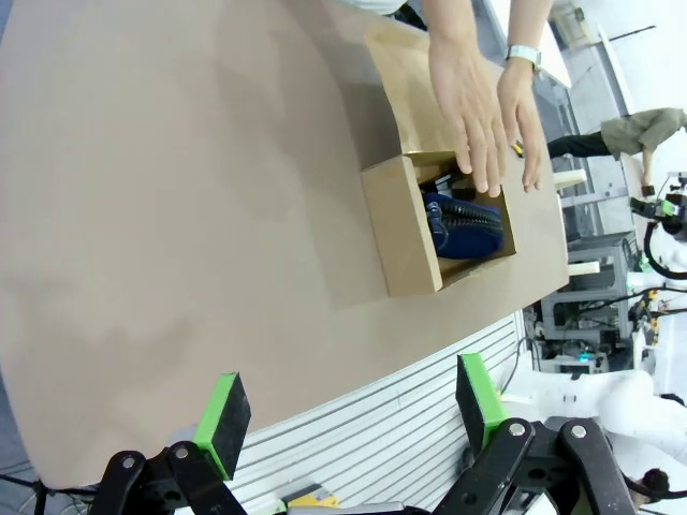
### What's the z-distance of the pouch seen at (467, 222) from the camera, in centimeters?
53.0

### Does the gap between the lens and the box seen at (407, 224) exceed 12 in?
Yes.

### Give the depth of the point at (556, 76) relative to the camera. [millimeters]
1175

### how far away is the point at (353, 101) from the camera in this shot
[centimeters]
54.0

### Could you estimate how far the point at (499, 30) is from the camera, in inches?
37.3

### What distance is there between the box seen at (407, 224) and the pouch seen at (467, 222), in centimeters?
10.1

